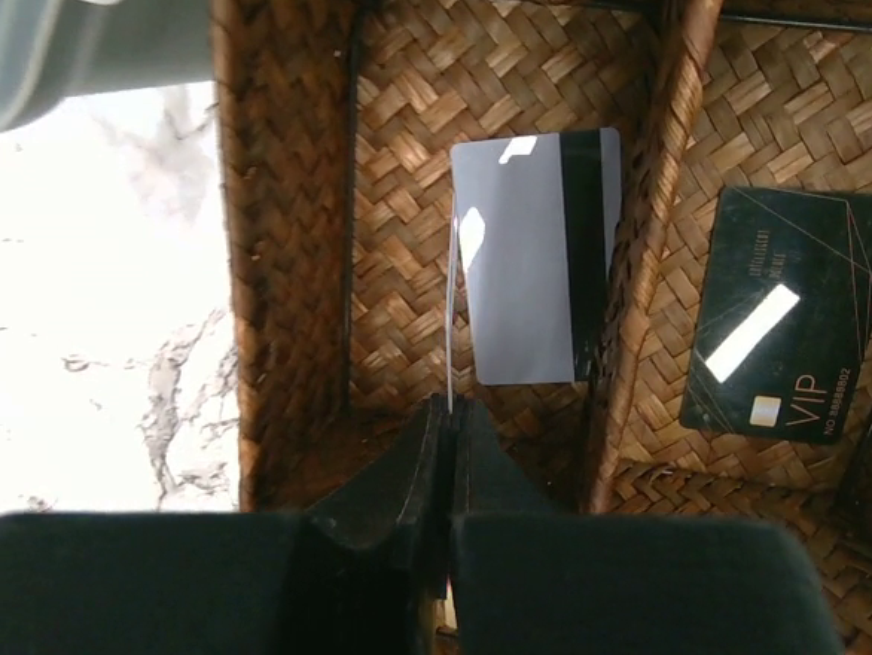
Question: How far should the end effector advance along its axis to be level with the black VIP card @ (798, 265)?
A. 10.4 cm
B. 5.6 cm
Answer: B. 5.6 cm

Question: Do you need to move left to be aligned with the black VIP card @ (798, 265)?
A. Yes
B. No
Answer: B. No

